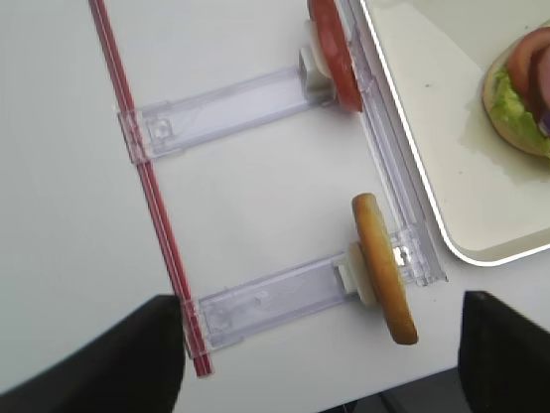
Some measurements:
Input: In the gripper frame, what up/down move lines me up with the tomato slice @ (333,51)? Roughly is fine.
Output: 2 in up
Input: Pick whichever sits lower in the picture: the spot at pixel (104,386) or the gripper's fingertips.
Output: the spot at pixel (104,386)
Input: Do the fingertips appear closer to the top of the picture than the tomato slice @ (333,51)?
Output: no
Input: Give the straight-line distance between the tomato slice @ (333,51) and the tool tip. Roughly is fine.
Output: approx. 9 in
